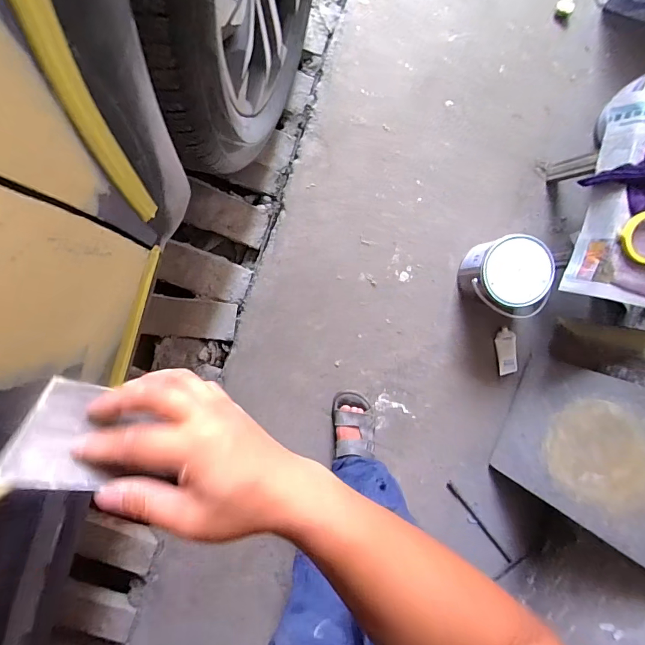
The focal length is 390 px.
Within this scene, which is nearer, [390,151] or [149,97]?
[149,97]

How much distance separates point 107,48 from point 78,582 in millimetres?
1311

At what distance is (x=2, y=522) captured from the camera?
46.6cm

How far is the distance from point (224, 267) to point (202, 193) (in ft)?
0.672

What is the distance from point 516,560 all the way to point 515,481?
265mm

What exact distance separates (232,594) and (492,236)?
121.8 cm

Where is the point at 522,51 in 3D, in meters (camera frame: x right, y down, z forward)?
(0.499, -0.676, 0.981)

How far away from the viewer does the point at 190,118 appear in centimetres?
55.8

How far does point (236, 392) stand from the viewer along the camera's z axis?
3.337ft

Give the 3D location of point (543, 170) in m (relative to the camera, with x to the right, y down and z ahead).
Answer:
(0.555, -0.382, 0.984)

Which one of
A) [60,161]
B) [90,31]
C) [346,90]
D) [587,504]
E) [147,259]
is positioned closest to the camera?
[90,31]

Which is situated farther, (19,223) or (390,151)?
(390,151)

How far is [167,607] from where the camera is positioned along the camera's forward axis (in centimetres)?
112.0

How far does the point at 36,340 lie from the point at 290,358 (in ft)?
2.262

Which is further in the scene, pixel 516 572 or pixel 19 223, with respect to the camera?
pixel 516 572

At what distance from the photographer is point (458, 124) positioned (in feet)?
3.209

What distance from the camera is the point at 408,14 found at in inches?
37.98

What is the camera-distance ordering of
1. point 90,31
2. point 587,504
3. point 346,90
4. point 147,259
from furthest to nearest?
point 346,90
point 587,504
point 147,259
point 90,31

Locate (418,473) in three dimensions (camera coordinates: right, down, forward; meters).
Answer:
(0.257, 0.402, 1.046)

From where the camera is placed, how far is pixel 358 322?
1.016 metres

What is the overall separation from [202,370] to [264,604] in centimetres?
69.1

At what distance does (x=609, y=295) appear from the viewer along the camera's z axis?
0.746 metres

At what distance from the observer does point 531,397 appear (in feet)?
3.182
